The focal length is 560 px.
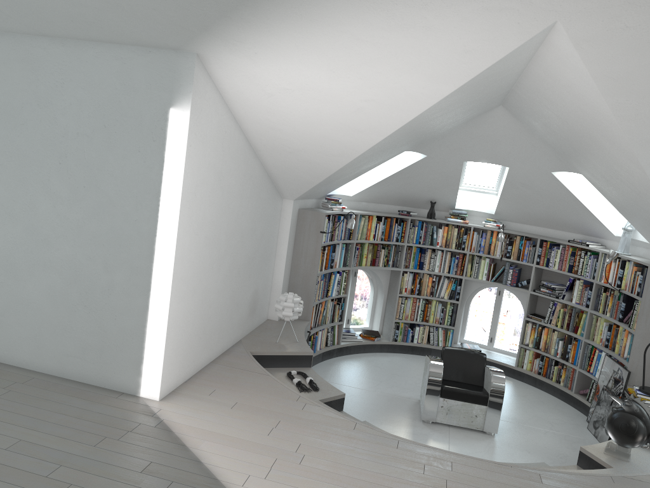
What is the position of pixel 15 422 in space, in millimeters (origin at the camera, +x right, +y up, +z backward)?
(-2042, -1291, -3713)

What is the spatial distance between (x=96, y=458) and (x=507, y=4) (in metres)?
3.51

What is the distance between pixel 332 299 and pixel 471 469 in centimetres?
395

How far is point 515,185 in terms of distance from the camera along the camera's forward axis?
7.48m

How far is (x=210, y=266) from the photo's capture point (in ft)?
15.9

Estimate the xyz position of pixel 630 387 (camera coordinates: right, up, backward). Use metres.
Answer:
(3.34, -1.75, -6.17)

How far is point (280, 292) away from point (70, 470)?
3.68 m

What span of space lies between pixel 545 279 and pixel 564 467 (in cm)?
359

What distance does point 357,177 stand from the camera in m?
7.77

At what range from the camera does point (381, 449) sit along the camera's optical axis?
4033 millimetres

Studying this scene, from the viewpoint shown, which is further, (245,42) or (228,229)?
(228,229)

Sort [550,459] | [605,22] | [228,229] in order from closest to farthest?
[605,22] → [228,229] → [550,459]

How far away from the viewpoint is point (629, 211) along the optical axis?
19.9 ft

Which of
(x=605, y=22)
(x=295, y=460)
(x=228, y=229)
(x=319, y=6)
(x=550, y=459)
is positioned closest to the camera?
(x=605, y=22)

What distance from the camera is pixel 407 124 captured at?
4.42m

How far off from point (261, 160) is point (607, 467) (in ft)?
13.5

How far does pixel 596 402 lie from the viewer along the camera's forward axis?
22.0ft

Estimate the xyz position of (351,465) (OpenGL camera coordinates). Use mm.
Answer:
(180, -1592, -3763)

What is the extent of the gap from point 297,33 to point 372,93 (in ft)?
2.46

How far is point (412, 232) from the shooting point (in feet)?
27.1

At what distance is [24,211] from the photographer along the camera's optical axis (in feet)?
14.5

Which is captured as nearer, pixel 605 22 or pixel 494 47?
pixel 605 22
